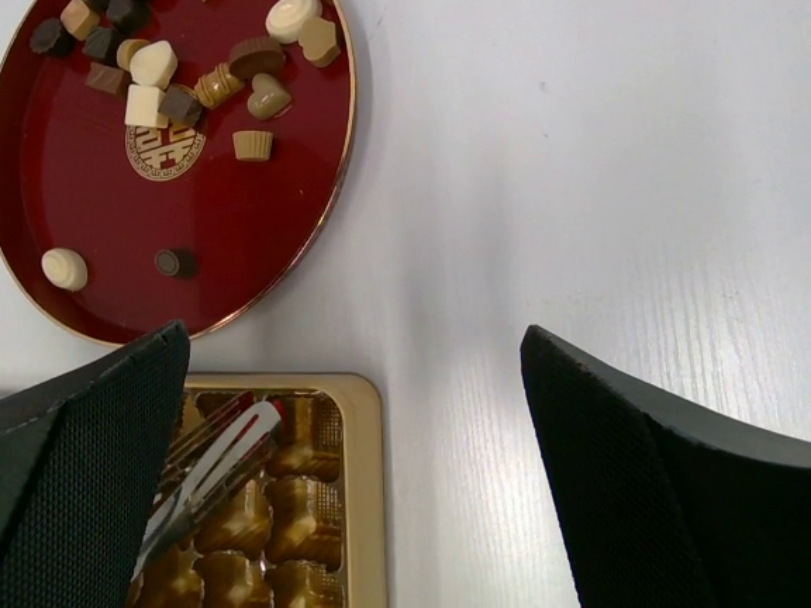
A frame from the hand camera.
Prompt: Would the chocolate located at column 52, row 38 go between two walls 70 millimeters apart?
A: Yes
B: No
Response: A

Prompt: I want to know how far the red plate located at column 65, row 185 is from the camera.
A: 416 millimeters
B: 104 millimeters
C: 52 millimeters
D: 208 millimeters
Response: A

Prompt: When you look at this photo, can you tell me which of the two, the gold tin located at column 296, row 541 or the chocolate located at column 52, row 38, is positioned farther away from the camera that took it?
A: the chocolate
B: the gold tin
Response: A

